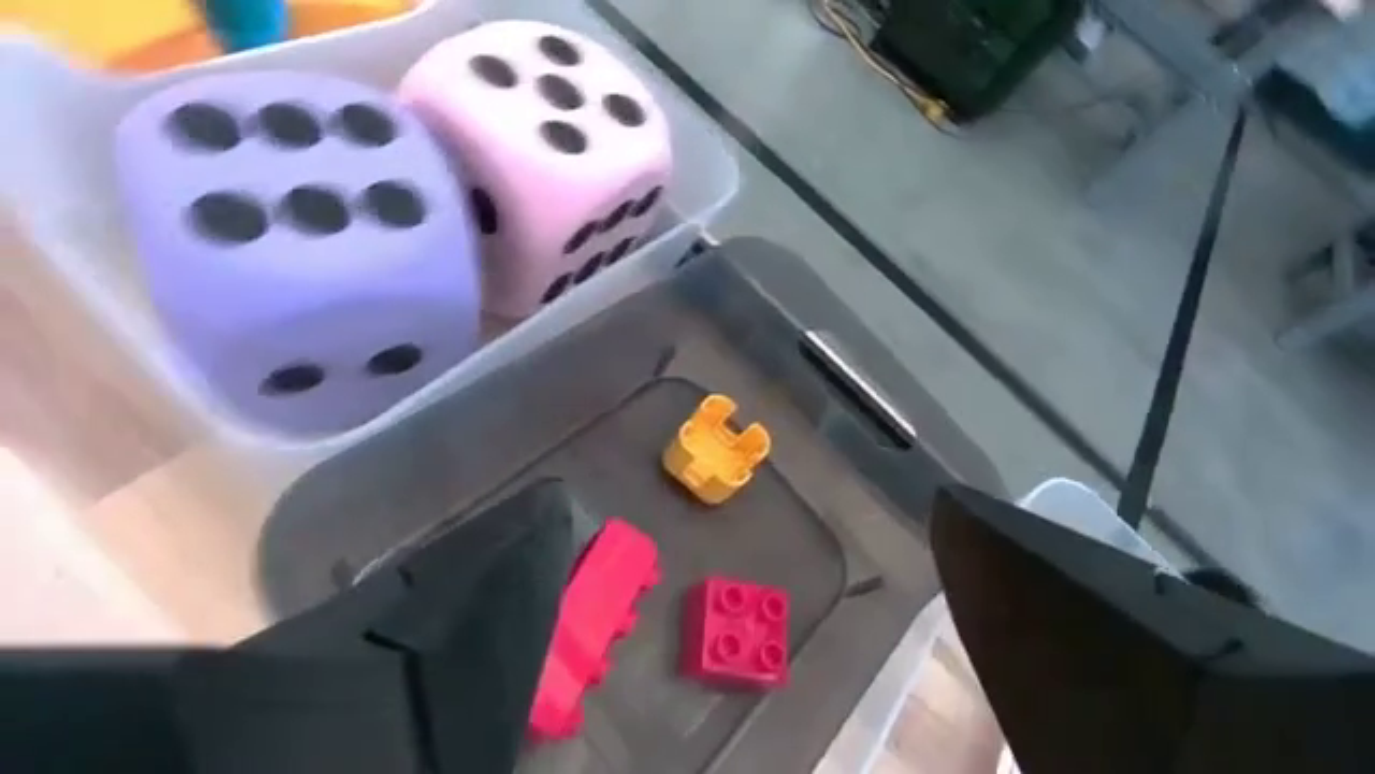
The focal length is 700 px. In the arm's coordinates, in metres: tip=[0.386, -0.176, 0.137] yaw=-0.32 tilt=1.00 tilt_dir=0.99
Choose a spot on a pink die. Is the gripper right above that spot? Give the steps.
Pink die: at (538, 149)
Going straight down, the gripper lands at: (570, 664)
Gap right in the picture ≈ -0.039 m
Gap up in the picture ≈ 0.142 m
Picture right, in the arm's axes = (cos(yaw), sin(yaw)) = (cos(-0.32), sin(-0.32)) = (0.949, -0.315)
Picture up, in the arm's axes = (-sin(yaw), cos(yaw)) = (0.315, 0.949)
Move = gap right × picture right + gap up × picture up = -0.039 × (0.949, -0.315) + 0.142 × (0.315, 0.949) = (0.008, 0.147) m
Goal = tip + move = (0.386, -0.176) + (0.008, 0.147) = (0.394, -0.029) m
Distance to move = √(0.008² + 0.147²) = 0.147 m
Lined up (within 0.02 m)? 0.147 ≥ 0.02, so no
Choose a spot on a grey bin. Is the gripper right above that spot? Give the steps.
Grey bin: at (847, 398)
Going straight down, the gripper lands at: (570, 664)
Gap right in the picture ≈ 0.094 m
Gap up in the picture ≈ 0.102 m
Picture right, in the arm's axes = (cos(yaw), sin(yaw)) = (cos(-0.32), sin(-0.32)) = (0.949, -0.315)
Picture up, in the arm's axes = (-sin(yaw), cos(yaw)) = (0.315, 0.949)
Move = gap right × picture right + gap up × picture up = 0.094 × (0.949, -0.315) + 0.102 × (0.315, 0.949) = (0.121, 0.067) m
Goal = tip + move = (0.386, -0.176) + (0.121, 0.067) = (0.507, -0.109) m
Distance to move = √(0.121² + 0.067²) = 0.138 m
Lined up (within 0.02 m)? 0.138 ≥ 0.02, so no
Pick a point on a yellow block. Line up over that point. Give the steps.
Yellow block: at (720, 448)
Going straight down, the gripper lands at: (570, 664)
Gap right in the picture ≈ 0.054 m
Gap up in the picture ≈ 0.086 m
Picture right, in the arm's axes = (cos(yaw), sin(yaw)) = (cos(-0.32), sin(-0.32)) = (0.949, -0.315)
Picture up, in the arm's axes = (-sin(yaw), cos(yaw)) = (0.315, 0.949)
Move = gap right × picture right + gap up × picture up = 0.054 × (0.949, -0.315) + 0.086 × (0.315, 0.949) = (0.078, 0.065) m
Goal = tip + move = (0.386, -0.176) + (0.078, 0.065) = (0.464, -0.111) m
Distance to move = √(0.078² + 0.065²) = 0.102 m
Lined up to begin with (within 0.02 m)? 0.102 ≥ 0.02, so no
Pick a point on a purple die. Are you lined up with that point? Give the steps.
Purple die: at (291, 237)
Going straight down, the gripper lands at: (570, 664)
Gap right in the picture ≈ -0.093 m
Gap up in the picture ≈ 0.080 m
Picture right, in the arm's axes = (cos(yaw), sin(yaw)) = (cos(-0.32), sin(-0.32)) = (0.949, -0.315)
Picture up, in the arm's axes = (-sin(yaw), cos(yaw)) = (0.315, 0.949)
Move = gap right × picture right + gap up × picture up = -0.093 × (0.949, -0.315) + 0.080 × (0.315, 0.949) = (-0.063, 0.105) m
Goal = tip + move = (0.386, -0.176) + (-0.063, 0.105) = (0.323, -0.071) m
Distance to move = √((-0.063)² + 0.105²) = 0.122 m
Lined up (within 0.02 m)? 0.122 ≥ 0.02, so no
